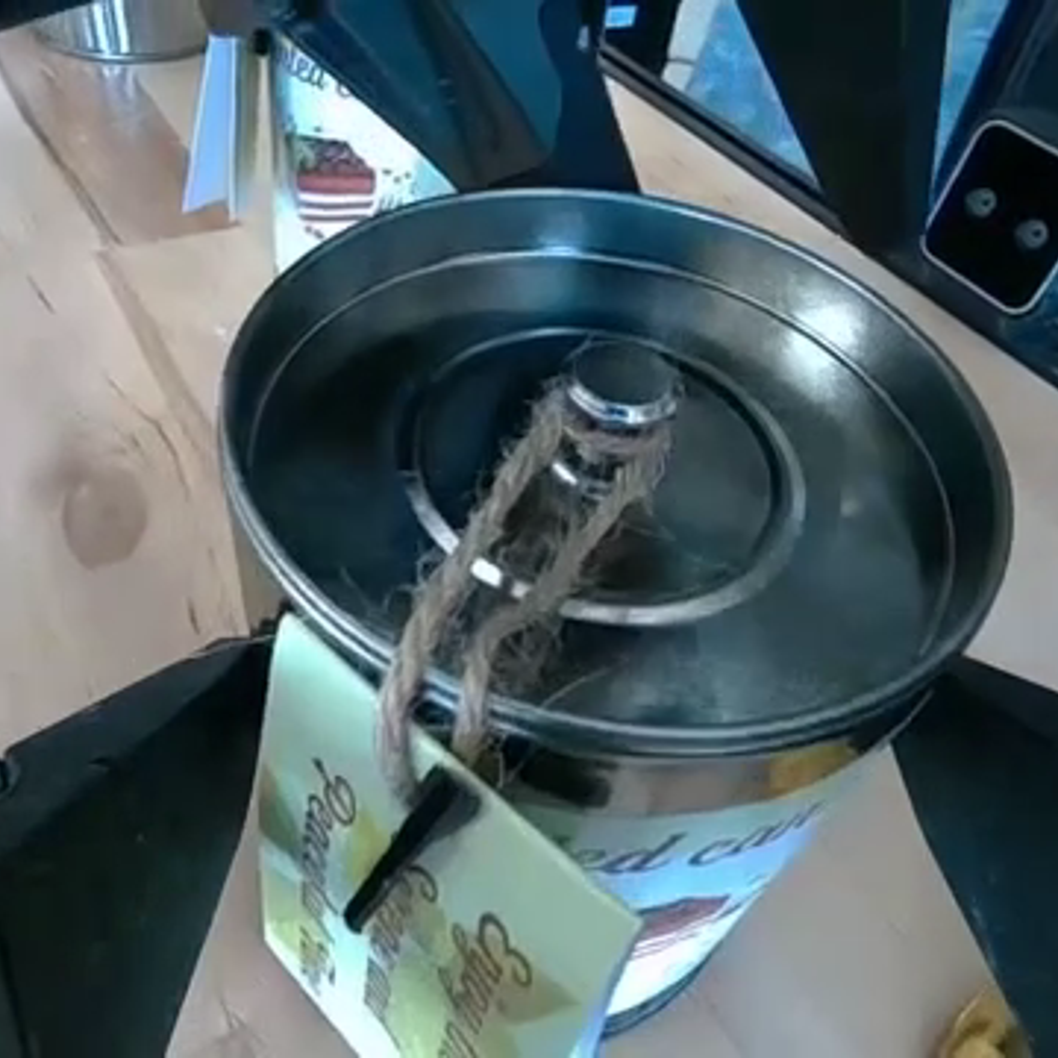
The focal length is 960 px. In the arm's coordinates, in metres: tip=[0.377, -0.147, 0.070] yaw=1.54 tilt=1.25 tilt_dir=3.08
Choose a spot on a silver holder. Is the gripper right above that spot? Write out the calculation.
Silver holder: at (621, 559)
Going straight down, the gripper lands at: (582, 703)
Error right in the picture ≈ 0.000 m
Error up in the picture ≈ -0.004 m
Picture right, in the arm's axes = (cos(yaw), sin(yaw)) = (cos(1.54), sin(1.54)) = (0.031, 1.000)
Picture up, in the arm's axes = (-sin(yaw), cos(yaw)) = (-1.000, 0.031)
Move = error right × picture right + error up × picture up = 0.000 × (0.031, 1.000) + (-0.004) × (-1.000, 0.031) = (0.004, 0.000) m
Target = tip + move = (0.377, -0.147) + (0.004, 0.000) = (0.381, -0.147) m
Length of the move = √(0.004² + 0.000²) = 0.004 m
Lined up (within 0.02 m)? 0.004 < 0.02, so yes
